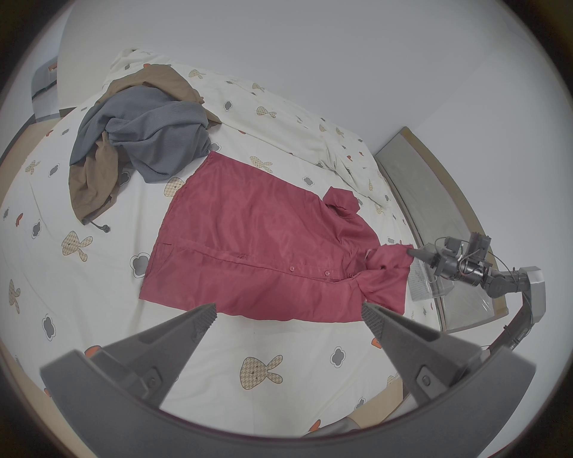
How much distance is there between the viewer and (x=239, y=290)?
0.24 metres

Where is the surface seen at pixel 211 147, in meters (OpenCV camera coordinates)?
(-0.215, -0.239, 0.388)

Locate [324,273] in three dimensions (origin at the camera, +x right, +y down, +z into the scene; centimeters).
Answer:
(9.2, 10.4, 35.7)

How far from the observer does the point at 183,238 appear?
249mm

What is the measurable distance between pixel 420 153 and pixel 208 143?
4.402 ft

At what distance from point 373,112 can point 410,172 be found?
0.52 metres

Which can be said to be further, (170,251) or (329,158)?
(329,158)

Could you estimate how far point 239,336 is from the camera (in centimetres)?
22.1

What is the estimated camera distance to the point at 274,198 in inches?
15.29

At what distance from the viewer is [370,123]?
0.95 m

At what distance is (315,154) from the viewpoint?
598 millimetres

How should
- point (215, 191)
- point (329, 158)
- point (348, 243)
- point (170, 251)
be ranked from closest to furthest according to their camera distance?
point (170, 251)
point (215, 191)
point (348, 243)
point (329, 158)

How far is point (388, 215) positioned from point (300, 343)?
0.78m

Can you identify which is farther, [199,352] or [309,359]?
[309,359]

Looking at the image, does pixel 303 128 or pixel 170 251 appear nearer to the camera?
pixel 170 251

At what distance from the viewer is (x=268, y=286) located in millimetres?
268

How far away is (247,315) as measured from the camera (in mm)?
238

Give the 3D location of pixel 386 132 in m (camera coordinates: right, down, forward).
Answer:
(0.836, -0.817, 1.017)

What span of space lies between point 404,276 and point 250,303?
401mm

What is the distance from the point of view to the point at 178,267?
215mm

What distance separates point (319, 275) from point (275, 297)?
12.9 centimetres

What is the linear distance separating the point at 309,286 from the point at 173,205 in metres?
0.33

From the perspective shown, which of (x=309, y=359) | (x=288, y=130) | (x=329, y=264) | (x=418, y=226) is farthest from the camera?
(x=418, y=226)
